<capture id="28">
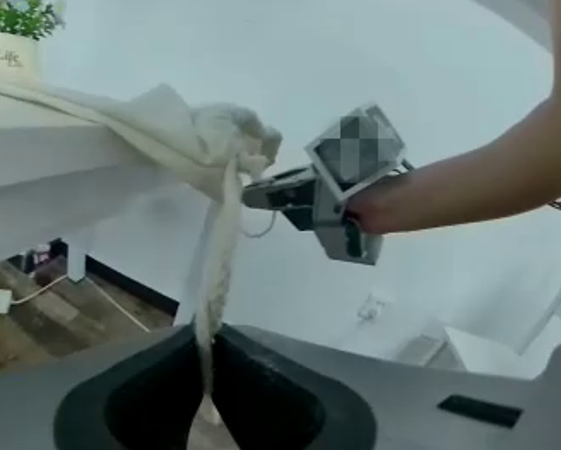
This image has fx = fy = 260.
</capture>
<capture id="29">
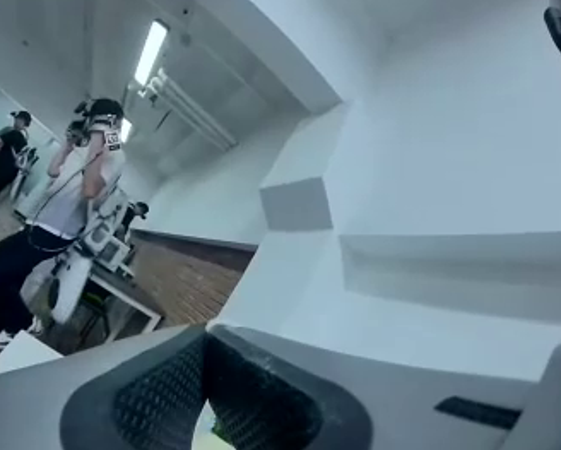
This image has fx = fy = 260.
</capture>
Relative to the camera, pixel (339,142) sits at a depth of 1085 millimeters.
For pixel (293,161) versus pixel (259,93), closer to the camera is pixel (293,161).
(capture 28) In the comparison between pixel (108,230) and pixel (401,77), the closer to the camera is pixel (401,77).
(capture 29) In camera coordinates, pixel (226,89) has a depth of 2960 millimeters.
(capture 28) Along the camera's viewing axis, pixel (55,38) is 471 millimeters out.
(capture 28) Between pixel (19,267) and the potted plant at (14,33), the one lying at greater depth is pixel (19,267).
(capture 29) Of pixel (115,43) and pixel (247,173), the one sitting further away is pixel (115,43).
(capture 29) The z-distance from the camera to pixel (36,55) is 3407 millimeters.
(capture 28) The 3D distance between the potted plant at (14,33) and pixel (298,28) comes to 666 millimeters.
